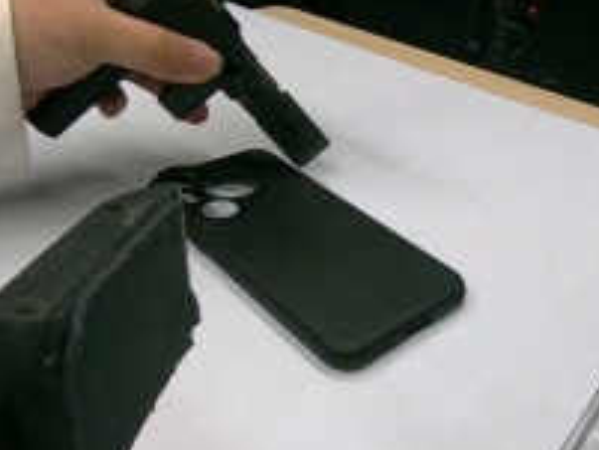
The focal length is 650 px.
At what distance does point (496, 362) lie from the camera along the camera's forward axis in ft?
0.832

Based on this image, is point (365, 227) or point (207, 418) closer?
point (207, 418)

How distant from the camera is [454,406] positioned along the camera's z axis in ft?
0.772

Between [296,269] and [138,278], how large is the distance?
20.8 cm

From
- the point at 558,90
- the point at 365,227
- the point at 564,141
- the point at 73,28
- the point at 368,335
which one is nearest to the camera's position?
the point at 368,335

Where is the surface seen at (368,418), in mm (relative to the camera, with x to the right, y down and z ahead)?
(25, 68, 232)

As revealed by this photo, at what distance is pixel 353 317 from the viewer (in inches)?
10.30

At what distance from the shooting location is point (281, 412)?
235 mm

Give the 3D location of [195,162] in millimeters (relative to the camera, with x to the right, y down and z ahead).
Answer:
(-59, -37, 386)

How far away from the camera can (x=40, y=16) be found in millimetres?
281

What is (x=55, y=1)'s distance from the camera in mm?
281

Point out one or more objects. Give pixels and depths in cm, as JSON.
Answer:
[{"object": "phone", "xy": [323, 254], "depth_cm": 29.5}]

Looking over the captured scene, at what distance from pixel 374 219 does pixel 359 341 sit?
0.279 feet

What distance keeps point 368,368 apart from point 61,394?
19.7 cm

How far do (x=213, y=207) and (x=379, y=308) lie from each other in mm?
109

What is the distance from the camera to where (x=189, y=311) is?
0.098 meters

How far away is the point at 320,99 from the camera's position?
47.3 centimetres

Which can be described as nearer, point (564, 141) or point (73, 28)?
point (73, 28)
